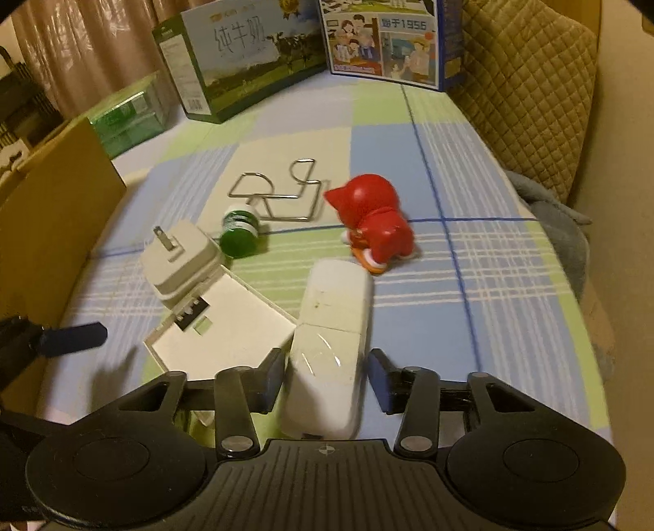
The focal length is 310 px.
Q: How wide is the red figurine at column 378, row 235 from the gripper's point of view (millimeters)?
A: 43 mm
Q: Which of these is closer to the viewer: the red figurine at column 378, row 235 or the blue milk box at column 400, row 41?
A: the red figurine
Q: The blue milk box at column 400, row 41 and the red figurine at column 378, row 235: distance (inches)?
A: 15.1 in
